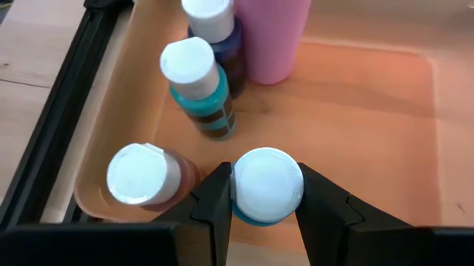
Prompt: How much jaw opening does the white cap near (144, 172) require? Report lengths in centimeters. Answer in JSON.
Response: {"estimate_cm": 3.1}

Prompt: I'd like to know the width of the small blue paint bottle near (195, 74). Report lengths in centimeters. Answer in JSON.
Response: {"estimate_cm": 3.2}

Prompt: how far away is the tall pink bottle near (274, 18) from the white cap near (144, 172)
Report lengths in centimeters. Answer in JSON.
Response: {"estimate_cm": 11.1}

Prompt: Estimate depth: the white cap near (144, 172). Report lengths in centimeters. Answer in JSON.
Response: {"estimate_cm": 10.2}

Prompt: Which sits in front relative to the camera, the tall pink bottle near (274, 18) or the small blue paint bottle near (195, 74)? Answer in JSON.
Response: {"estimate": "small blue paint bottle"}

